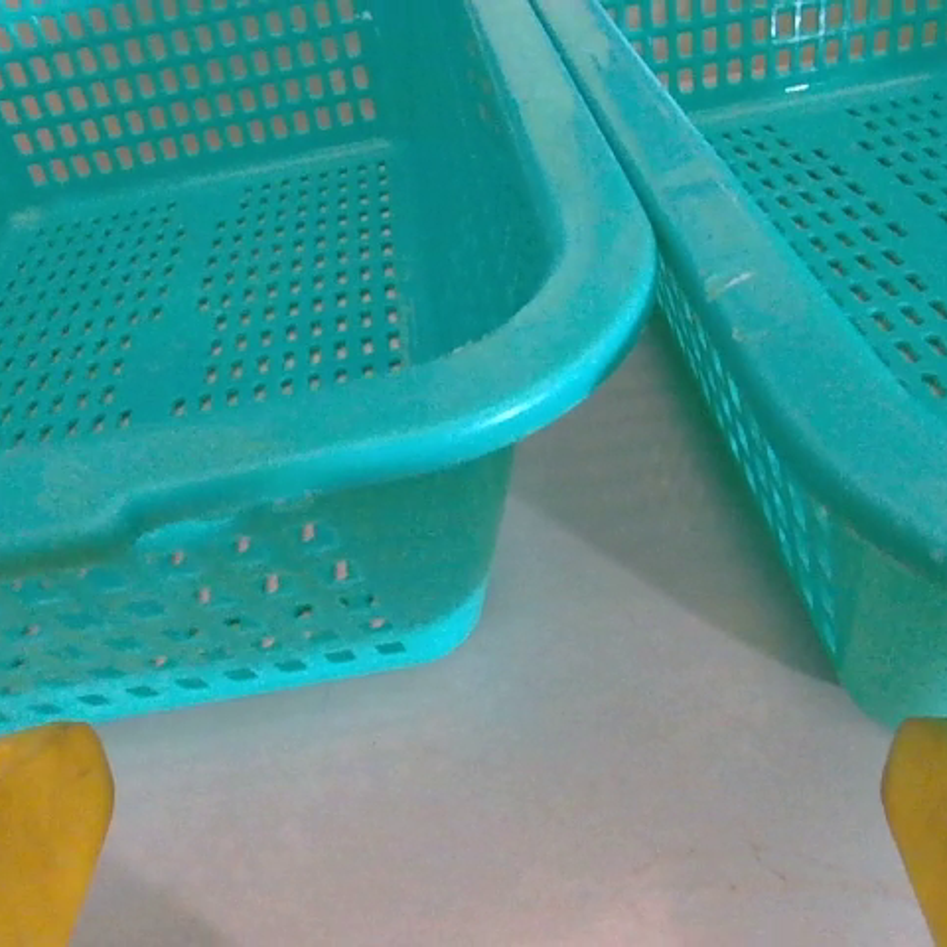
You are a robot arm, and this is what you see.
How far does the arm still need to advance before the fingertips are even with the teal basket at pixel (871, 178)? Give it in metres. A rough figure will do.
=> 0.24
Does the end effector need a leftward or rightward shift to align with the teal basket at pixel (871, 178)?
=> right
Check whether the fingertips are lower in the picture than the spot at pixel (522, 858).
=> no
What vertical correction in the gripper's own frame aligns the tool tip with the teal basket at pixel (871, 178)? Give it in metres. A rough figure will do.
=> 0.05 up
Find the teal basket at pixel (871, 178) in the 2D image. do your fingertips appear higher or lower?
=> lower
